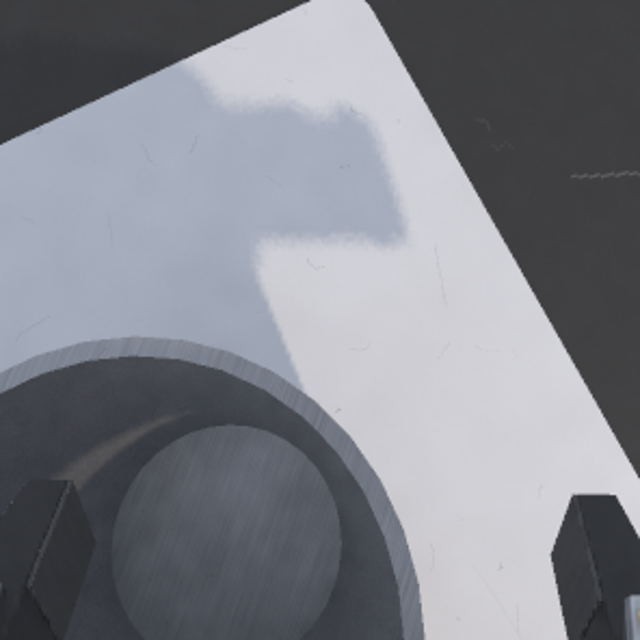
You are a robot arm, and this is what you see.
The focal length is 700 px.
Give the distance from the end effector fingertips to the cup. A rough figure will do. approx. 8cm
How big is the sideways gap from the hand to pixel column 22, row 169, and which way? A rough figure will do. 9cm left
After going 2cm forward, am I still short of pixel column 440, row 487? Return a boolean. true
How far is pixel column 22, row 169 beyond where the jaws currently end, along the gripper axis? A rough figure will do. approx. 11cm
